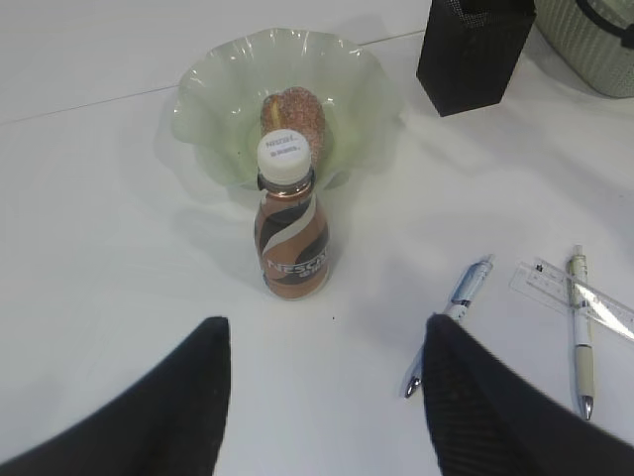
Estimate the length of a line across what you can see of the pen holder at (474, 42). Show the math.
Actual size ≈ 9.8 cm
Opposite edges: (420, 58), (517, 58)
Apparent size = 517 - 420 = 97 px
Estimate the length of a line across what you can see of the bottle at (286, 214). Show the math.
Actual size ≈ 4.7 cm
Opposite edges: (258, 214), (324, 214)
Apparent size = 324 - 258 = 66 px
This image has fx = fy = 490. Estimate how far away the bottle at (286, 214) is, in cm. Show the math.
Depth = focal length × actual size / apparent size = 490 × 4.7 / 66 = 34.9 cm
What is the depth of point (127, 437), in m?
0.070
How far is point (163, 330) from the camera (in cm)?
39.6
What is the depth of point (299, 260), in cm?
35.1
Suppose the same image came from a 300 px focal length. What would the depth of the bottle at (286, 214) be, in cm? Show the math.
Depth = focal length × actual size / apparent size = 300 × 4.7 / 66 = 21.4 cm
